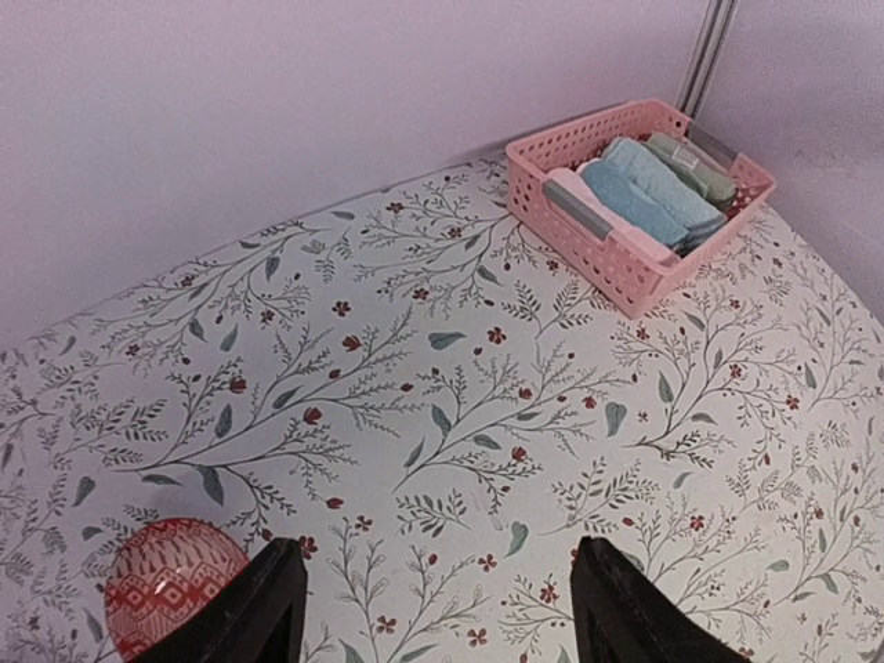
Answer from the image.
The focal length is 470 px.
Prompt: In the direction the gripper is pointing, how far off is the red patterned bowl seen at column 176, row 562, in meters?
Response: ~0.104 meters

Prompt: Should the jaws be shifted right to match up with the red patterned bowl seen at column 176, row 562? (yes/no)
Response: No

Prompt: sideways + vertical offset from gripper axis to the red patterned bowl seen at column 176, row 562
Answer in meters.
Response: 0.182 meters left, 0.176 meters down

